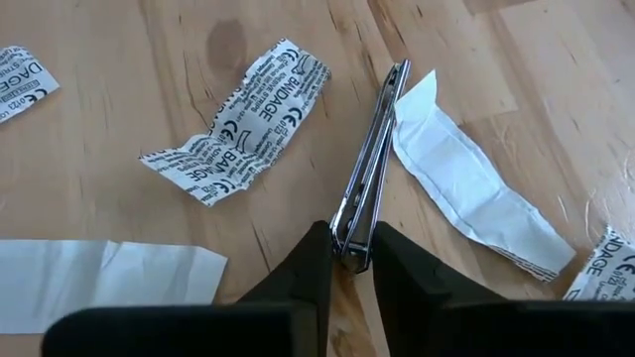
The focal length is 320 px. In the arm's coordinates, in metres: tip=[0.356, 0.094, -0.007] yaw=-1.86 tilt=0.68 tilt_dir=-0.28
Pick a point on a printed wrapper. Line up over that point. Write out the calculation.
Printed wrapper: pixel (243, 125)
Going straight down, the gripper lands at: (355, 233)
Error right in the picture ~ -0.040 m
Error up in the picture ~ 0.038 m
Picture right, in the arm's axes = (cos(yaw), sin(yaw)) = (cos(-1.86), sin(-1.86)) = (-0.285, -0.958)
Picture up, in the arm's axes = (-sin(yaw), cos(yaw)) = (0.958, -0.285)
Move = error right * picture right + error up * picture up = -0.040 * (-0.285, -0.958) + 0.038 * (0.958, -0.285) = (0.048, 0.027) m
Target = tip + move = (0.356, 0.094) + (0.048, 0.027) = (0.404, 0.121) m
Length of the move = sqrt(0.048**2 + 0.027**2) = 0.055 m
Lined up already (within 0.02 m)? 0.055 >= 0.02, so no
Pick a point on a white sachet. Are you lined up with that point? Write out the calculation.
White sachet: pixel (471, 188)
Going straight down, the gripper lands at: (355, 233)
Error right in the picture ~ 0.043 m
Error up in the picture ~ 0.016 m
Picture right, in the arm's axes = (cos(yaw), sin(yaw)) = (cos(-1.86), sin(-1.86)) = (-0.285, -0.958)
Picture up, in the arm's axes = (-sin(yaw), cos(yaw)) = (0.958, -0.285)
Move = error right * picture right + error up * picture up = 0.043 * (-0.285, -0.958) + 0.016 * (0.958, -0.285) = (0.003, -0.046) m
Target = tip + move = (0.356, 0.094) + (0.003, -0.046) = (0.359, 0.048) m
Length of the move = sqrt(0.003**2 + (-0.046)**2) = 0.046 m
Lined up (within 0.02 m)? 0.046 >= 0.02, so no
